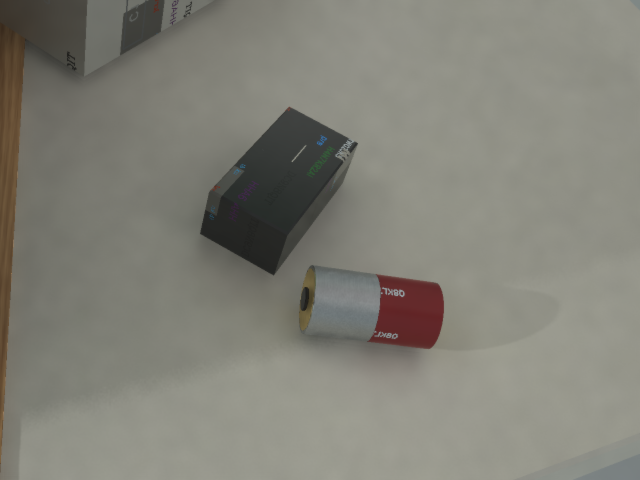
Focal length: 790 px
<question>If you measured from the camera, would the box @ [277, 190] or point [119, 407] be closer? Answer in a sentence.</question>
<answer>In this photo, of the box @ [277, 190] and point [119, 407], the one closer to the camera is point [119, 407].</answer>
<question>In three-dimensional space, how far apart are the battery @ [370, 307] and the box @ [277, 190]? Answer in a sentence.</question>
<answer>Measured in 3D, the distance from the battery @ [370, 307] to the box @ [277, 190] is 6.1 centimeters.</answer>
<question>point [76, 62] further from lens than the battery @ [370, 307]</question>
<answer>yes</answer>
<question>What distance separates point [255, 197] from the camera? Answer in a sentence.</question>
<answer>Relative to the camera, point [255, 197] sits at a depth of 30.6 centimeters.</answer>
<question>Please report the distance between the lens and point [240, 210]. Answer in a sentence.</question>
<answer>In this image, the depth of point [240, 210] is roughly 30.2 centimeters.</answer>
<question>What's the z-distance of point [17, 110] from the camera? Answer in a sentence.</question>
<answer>Point [17, 110] is at a depth of 33.8 centimeters.</answer>
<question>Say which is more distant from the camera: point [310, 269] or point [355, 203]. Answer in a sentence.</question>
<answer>Of the two, point [310, 269] and point [355, 203], the farther is point [355, 203].</answer>
